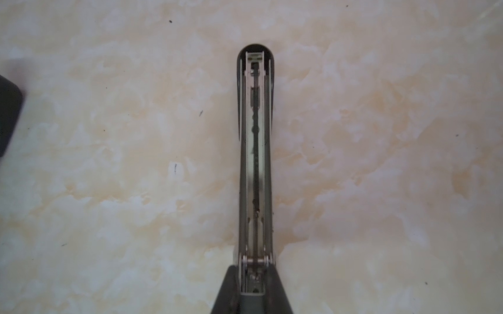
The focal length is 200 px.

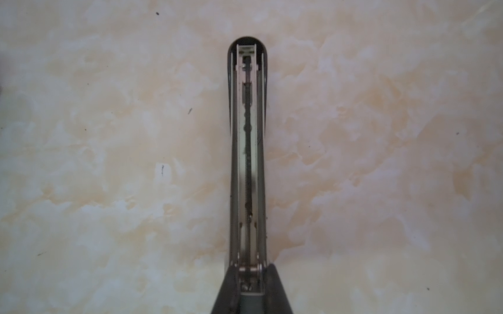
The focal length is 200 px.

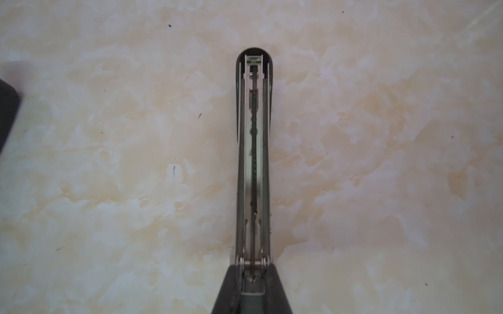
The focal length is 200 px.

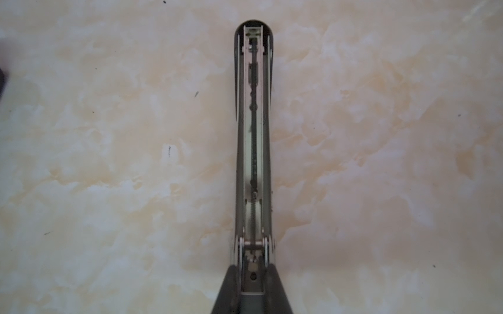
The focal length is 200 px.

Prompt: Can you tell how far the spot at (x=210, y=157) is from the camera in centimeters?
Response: About 14.9 cm

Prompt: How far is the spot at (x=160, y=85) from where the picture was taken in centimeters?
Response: About 16.3 cm

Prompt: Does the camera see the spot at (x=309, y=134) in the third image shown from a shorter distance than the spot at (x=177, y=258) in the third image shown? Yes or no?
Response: No

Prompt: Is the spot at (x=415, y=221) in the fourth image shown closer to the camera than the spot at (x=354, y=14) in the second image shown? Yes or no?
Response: Yes

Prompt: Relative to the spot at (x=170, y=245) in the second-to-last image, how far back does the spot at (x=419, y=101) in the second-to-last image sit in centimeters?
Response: About 2.6 cm

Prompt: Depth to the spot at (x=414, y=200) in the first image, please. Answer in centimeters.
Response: About 15.0 cm

